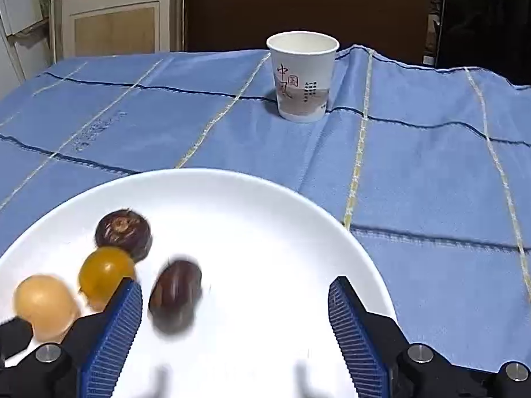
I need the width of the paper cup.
The paper cup has a width of 2.3 inches.
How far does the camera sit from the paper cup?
The scene depth at the paper cup is 12.3 inches.
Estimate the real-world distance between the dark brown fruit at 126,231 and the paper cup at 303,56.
The 3D distance between the dark brown fruit at 126,231 and the paper cup at 303,56 comes to 8.7 inches.
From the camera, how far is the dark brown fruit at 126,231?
From the viewpoint of this photo, the dark brown fruit at 126,231 is 9.1 inches away.
